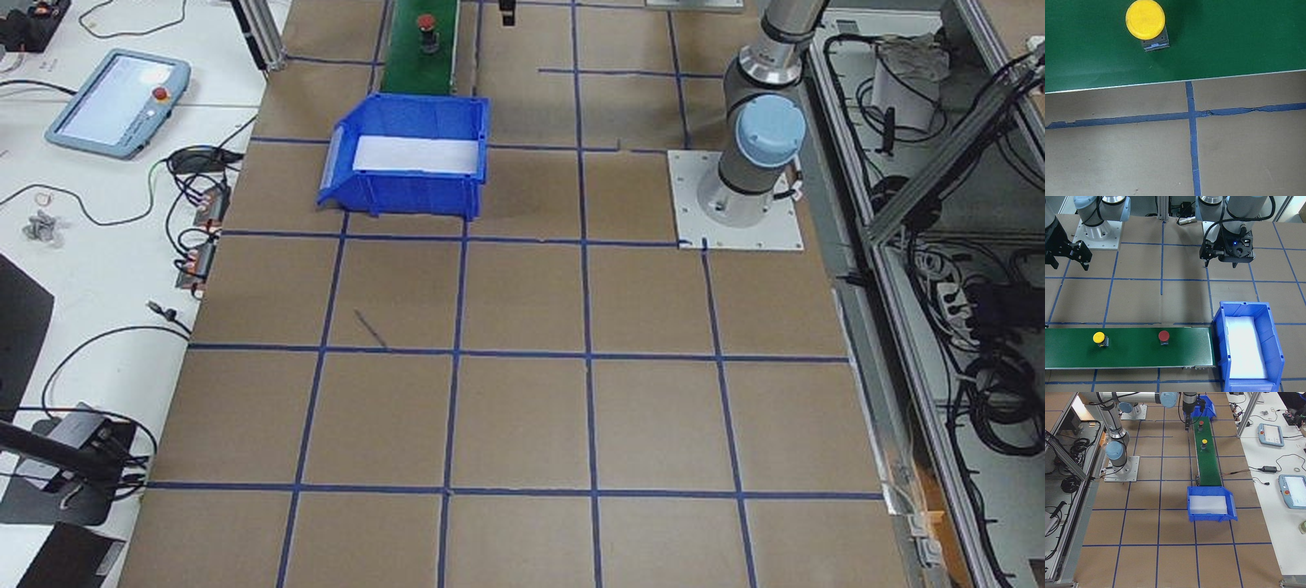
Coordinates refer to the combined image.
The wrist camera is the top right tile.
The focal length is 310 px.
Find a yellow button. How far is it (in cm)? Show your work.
Position in the image: (1145, 19)
Endpoints: (1127, 27), (1165, 22)
Size in the image = √((1165 - 1127)² + (27 - 22)²) = 38 px
Physical size ≈ 4.1 cm
Depth = focal length × physical size / size in the image = 310 × 4.1 / 38 = 33.4 cm
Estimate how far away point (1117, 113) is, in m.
0.46
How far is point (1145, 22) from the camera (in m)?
0.33
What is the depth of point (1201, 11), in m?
0.37
